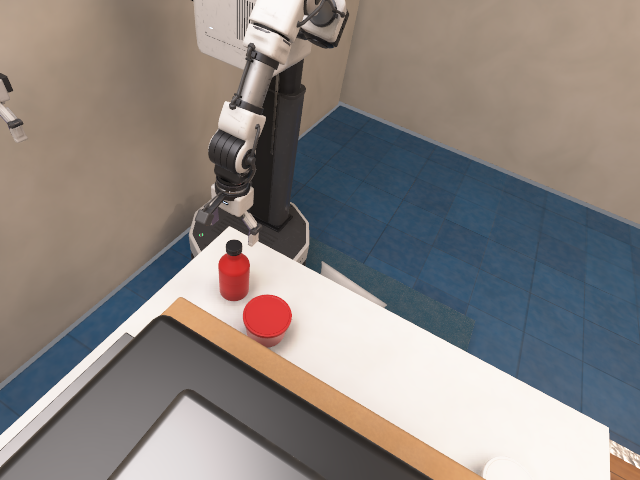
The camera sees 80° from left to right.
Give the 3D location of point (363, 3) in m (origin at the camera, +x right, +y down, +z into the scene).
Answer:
(0.320, -1.740, 2.830)

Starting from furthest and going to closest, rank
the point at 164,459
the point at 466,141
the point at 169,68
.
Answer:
the point at 466,141 > the point at 169,68 > the point at 164,459

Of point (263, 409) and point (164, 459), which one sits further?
point (263, 409)

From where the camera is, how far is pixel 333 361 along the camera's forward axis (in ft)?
3.046

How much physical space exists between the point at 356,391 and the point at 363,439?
1.515 ft

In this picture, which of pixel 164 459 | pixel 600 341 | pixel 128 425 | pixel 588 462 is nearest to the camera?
pixel 164 459

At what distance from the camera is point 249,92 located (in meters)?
0.655

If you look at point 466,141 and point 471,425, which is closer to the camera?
point 471,425

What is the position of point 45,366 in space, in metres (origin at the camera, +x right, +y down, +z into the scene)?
(-1.083, 0.499, 1.518)

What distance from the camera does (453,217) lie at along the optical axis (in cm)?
255.1

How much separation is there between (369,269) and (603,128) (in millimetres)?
1938

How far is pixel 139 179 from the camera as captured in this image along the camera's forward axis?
1616 millimetres

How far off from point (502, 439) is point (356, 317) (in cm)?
42.7

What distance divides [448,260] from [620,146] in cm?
151.9

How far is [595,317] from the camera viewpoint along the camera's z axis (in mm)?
2151

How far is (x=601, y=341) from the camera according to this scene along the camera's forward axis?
2043 millimetres

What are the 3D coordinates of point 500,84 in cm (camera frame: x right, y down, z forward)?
(127.8, -110.1, 272.3)

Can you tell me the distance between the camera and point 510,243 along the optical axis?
246.5 centimetres

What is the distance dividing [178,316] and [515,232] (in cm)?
241.9

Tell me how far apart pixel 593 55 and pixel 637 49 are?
21.3cm

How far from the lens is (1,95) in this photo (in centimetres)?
83.2

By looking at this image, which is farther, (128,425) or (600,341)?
(600,341)

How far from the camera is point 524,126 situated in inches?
110.75
